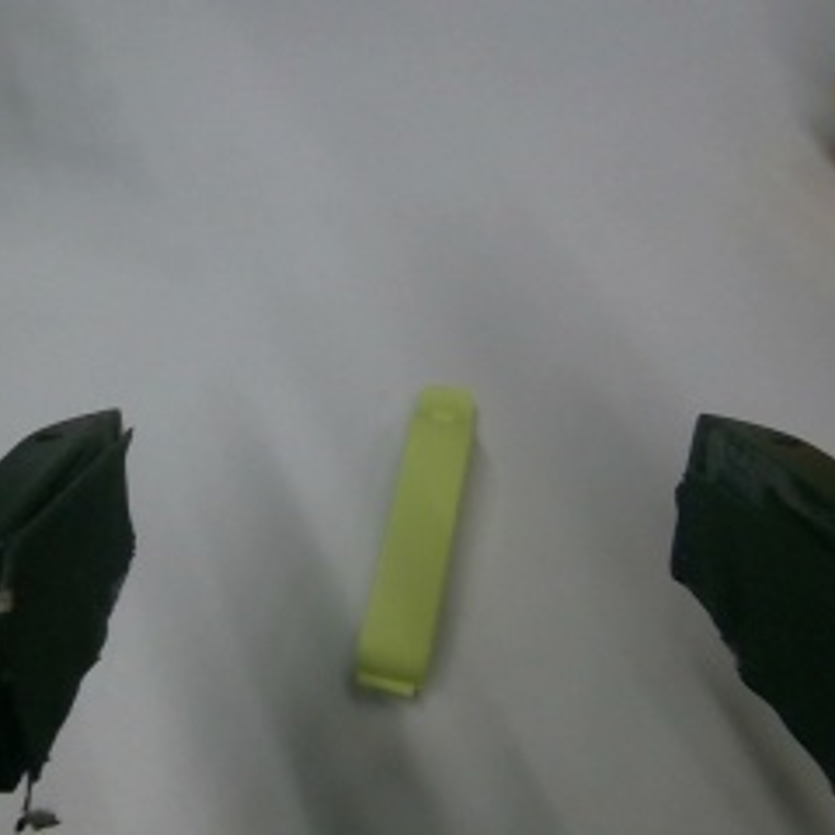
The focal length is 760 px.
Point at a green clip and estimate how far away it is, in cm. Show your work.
Position in the image: (419, 537)
Edge pixels: (384, 533), (455, 549)
Apparent span = sqrt((455 - 384)**2 + (549 - 533)**2) = 73 px
True span ~ 1.4 cm
Distance from the camera = focal length * true span / apparent span = 760 * 1.4 / 73 = 14.6 cm
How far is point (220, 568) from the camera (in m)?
0.155
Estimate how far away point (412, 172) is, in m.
0.213
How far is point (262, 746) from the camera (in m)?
0.137
